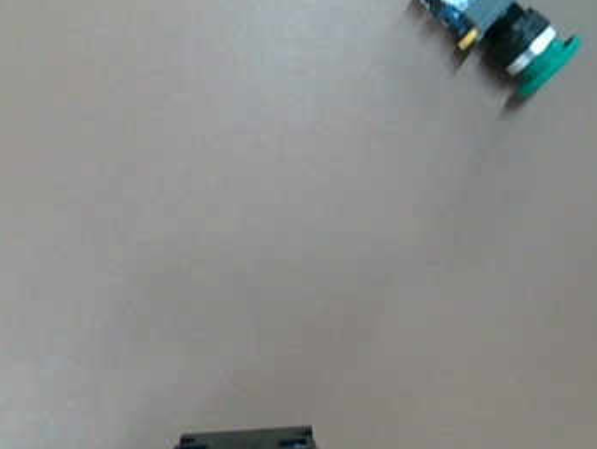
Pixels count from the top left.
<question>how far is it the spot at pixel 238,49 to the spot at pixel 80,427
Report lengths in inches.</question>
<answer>about 9 in</answer>
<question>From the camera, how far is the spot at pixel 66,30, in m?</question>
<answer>about 0.34 m</answer>
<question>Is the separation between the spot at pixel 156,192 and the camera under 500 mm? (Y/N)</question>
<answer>Y</answer>
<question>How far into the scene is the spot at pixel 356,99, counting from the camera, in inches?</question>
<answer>about 14 in</answer>
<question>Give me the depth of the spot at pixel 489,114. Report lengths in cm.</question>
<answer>about 36 cm</answer>
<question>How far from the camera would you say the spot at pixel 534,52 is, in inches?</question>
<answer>about 13 in</answer>
